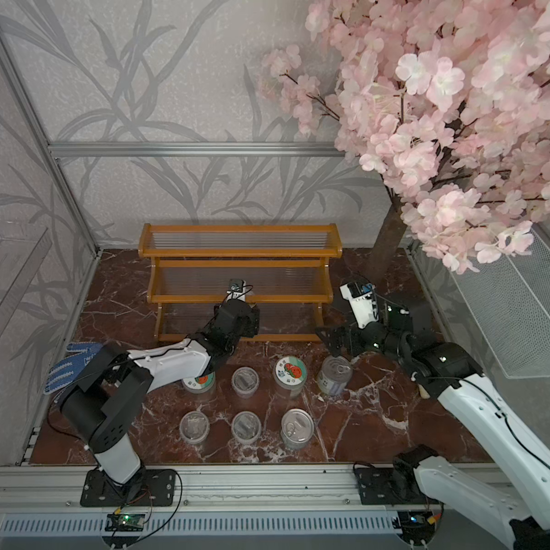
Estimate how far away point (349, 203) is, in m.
1.139
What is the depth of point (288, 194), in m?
1.113
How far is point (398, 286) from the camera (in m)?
1.124
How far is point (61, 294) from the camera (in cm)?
107.5
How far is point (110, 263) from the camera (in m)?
1.192
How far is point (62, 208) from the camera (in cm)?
107.9
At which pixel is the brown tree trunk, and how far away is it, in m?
(380, 261), 0.915 m
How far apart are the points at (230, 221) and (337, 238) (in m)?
0.464
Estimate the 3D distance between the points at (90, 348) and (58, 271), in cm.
27.9
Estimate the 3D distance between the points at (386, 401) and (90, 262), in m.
1.079
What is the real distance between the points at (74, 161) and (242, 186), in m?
0.510
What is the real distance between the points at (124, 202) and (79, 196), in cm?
14.0
